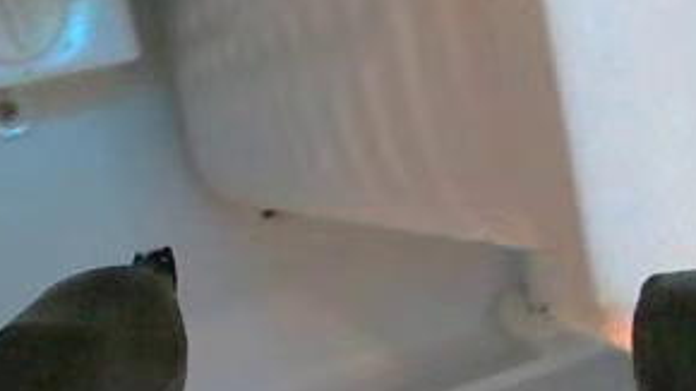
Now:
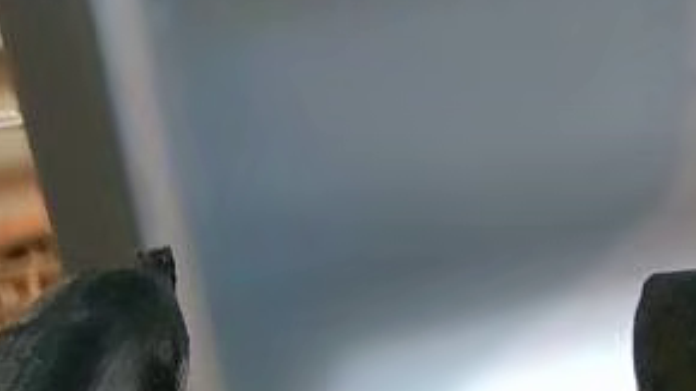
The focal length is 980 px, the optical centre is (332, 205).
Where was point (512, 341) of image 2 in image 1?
out of view
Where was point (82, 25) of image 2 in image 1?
out of view
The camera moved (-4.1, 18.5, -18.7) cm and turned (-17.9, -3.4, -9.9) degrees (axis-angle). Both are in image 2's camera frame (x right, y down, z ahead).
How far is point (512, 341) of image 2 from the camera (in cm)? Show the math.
In image 1: out of view, so can't triangulate
Depth ≈ 43.0 cm
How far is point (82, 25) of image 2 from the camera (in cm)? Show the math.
In image 1: out of view, so can't triangulate
Depth ≈ 23.2 cm
